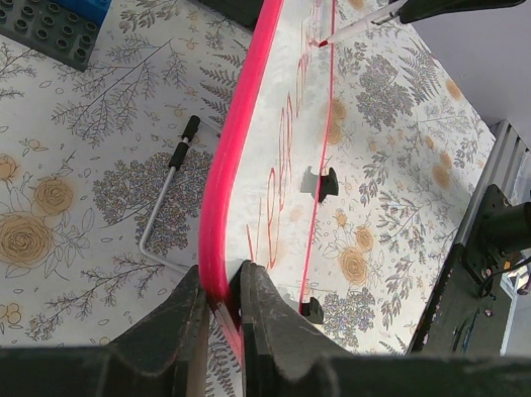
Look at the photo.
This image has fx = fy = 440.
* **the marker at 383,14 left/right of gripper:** right
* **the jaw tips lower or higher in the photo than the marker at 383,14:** lower
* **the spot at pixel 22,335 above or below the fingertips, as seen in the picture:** below
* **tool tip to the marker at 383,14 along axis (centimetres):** 21.8
